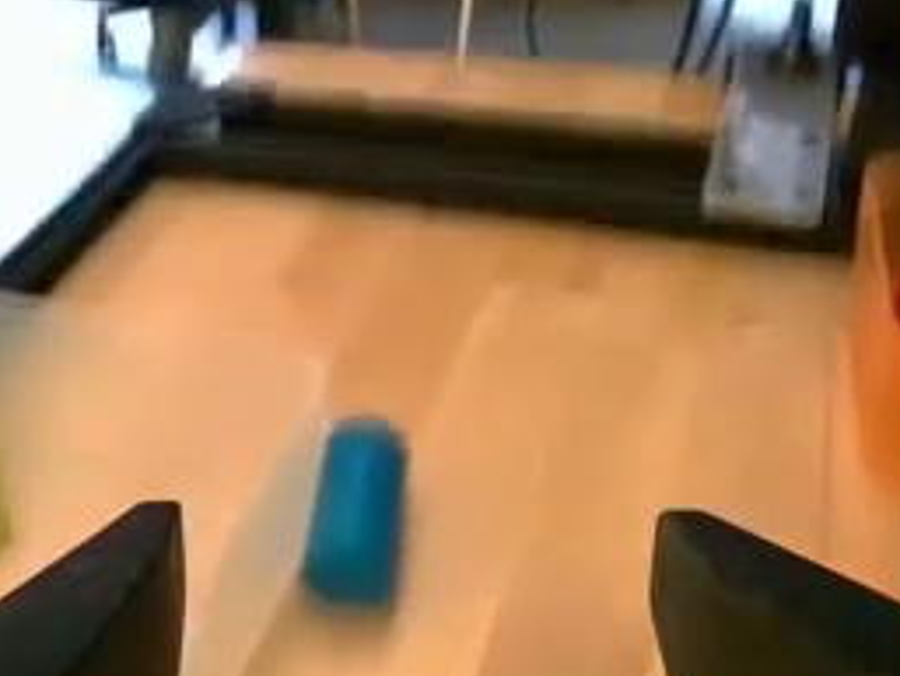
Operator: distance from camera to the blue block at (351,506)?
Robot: ~36.4 centimeters
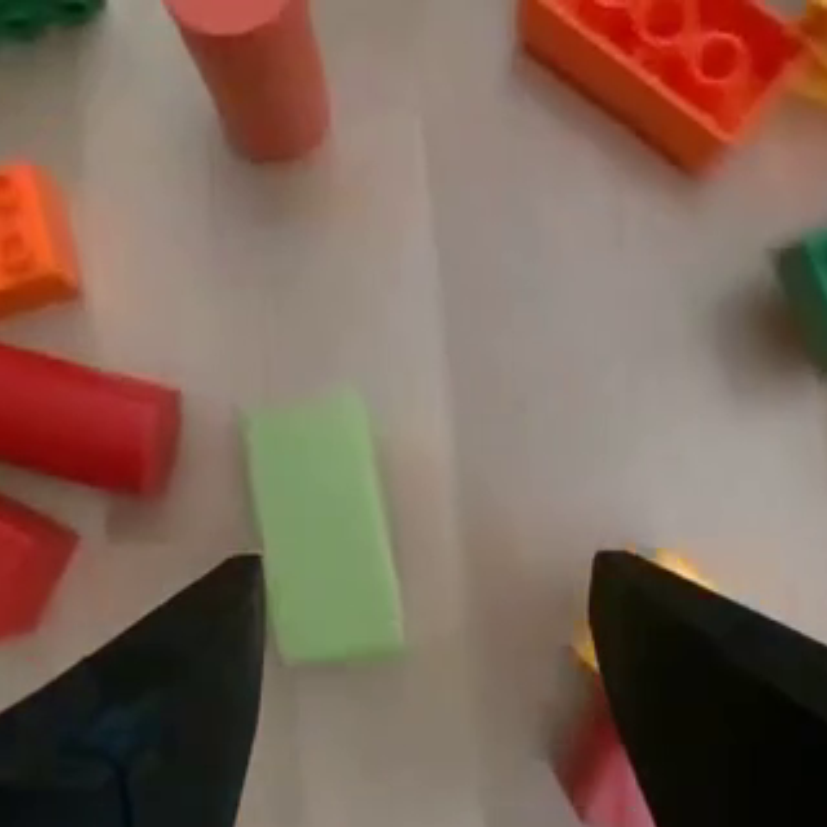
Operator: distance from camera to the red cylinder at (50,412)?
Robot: ~20.1 centimeters
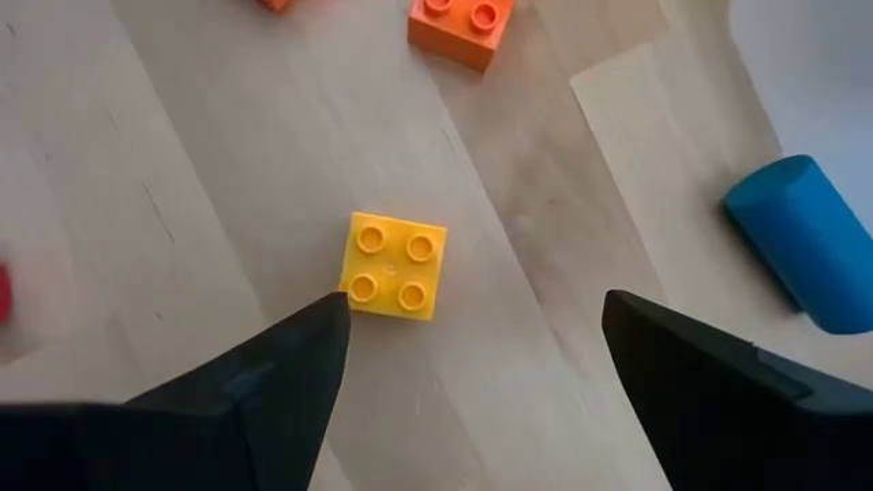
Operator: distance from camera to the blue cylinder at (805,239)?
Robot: ~15.4 centimeters
